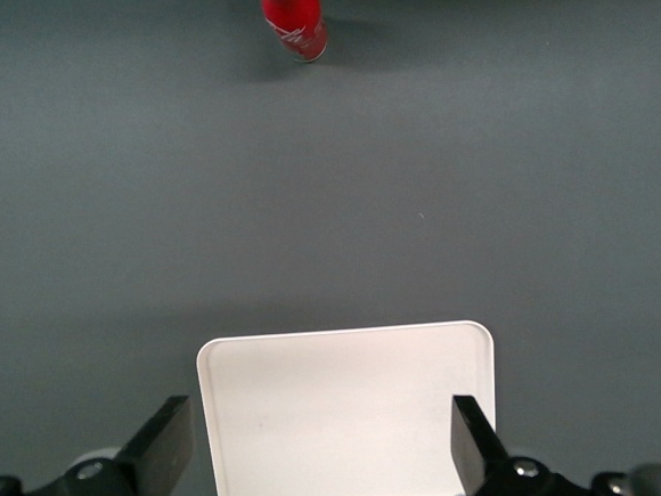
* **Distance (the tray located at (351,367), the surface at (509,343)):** 0.21 m.
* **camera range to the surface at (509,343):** 0.56 m.
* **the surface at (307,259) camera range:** 0.55 m.
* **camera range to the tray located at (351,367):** 0.57 m.
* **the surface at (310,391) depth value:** 0.57 m.
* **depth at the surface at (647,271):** 0.54 m.
